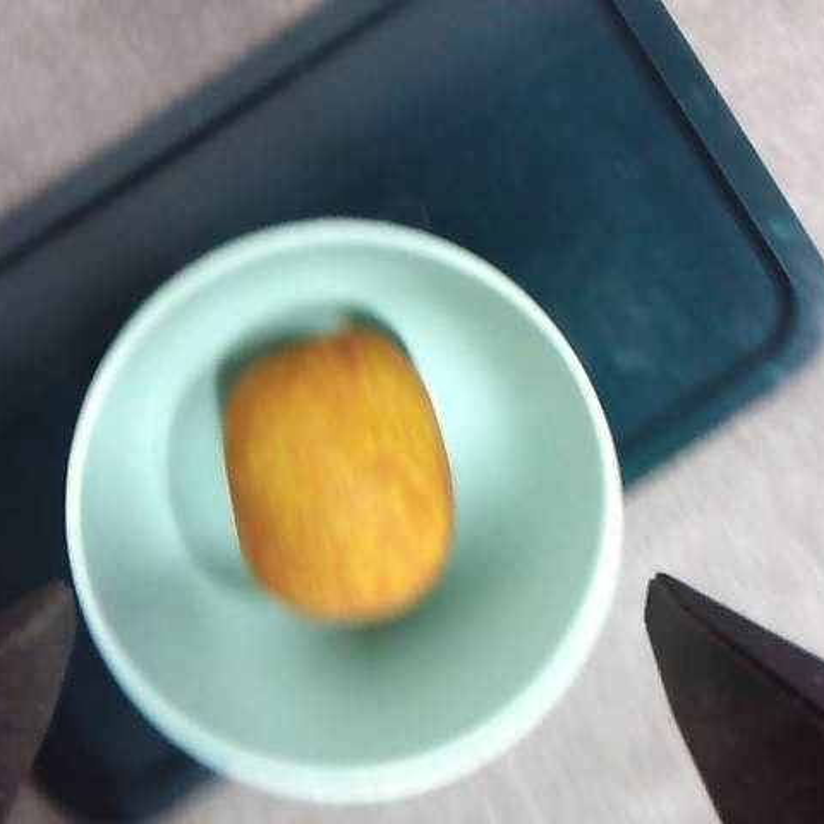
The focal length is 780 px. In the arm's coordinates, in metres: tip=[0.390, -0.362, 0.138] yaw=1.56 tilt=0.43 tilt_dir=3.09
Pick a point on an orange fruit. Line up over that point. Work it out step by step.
Orange fruit: at (340, 476)
Where the gripper would land: (362, 556)
Gap right in the image ≈ -0.005 m
Gap up in the image ≈ 0.019 m
Image right, in the arm's axes = (cos(yaw), sin(yaw)) = (cos(1.56), sin(1.56)) = (0.011, 1.000)
Image up, in the arm's axes = (-sin(yaw), cos(yaw)) = (-1.000, 0.011)
Move = gap right · image right + gap up · image up = -0.005 · (0.011, 1.000) + 0.019 · (-1.000, 0.011) = (-0.019, -0.005) m
Goal = tip + move = (0.390, -0.362) + (-0.019, -0.005) = (0.371, -0.367) m
Distance to move = √((-0.019)² + (-0.005)²) = 0.01965 m
Lined up to begin with (within 0.02 m)? 0.01965 < 0.02, so yes
